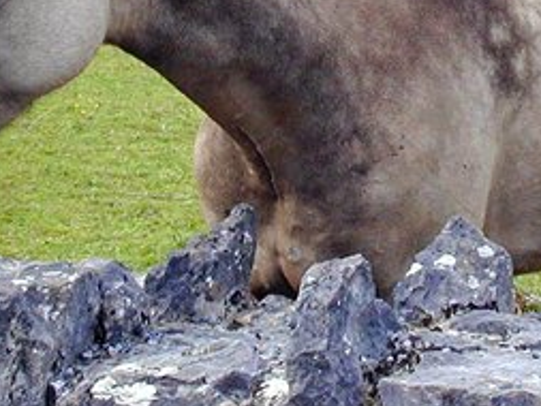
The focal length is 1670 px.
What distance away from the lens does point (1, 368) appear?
270 cm

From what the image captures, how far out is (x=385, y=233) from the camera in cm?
372

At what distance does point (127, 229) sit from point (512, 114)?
11.8 feet

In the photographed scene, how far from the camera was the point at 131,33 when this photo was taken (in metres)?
3.57

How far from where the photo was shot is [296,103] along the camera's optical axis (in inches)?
144

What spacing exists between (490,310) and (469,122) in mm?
1018

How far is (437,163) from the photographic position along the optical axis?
3745mm

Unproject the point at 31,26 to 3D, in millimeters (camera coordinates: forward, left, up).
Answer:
(3418, 488, 360)

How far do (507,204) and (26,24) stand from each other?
137 centimetres

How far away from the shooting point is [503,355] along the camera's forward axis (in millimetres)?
2623

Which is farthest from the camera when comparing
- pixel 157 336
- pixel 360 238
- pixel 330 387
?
pixel 360 238

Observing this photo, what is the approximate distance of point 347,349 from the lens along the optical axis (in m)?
2.50

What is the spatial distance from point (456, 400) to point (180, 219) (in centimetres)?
521

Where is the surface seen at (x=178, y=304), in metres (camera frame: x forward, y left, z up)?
(3.04, 0.17, -0.18)

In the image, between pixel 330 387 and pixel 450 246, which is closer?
pixel 330 387

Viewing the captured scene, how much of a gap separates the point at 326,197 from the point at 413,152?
0.22m

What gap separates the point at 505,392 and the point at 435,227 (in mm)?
1405

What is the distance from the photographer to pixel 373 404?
8.27ft

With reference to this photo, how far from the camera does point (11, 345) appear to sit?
2.70 meters

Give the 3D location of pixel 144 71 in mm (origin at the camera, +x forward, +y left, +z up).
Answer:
(10928, 824, 861)

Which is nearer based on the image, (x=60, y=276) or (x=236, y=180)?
(x=60, y=276)

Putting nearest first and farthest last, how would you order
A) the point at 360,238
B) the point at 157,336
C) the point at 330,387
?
the point at 330,387
the point at 157,336
the point at 360,238
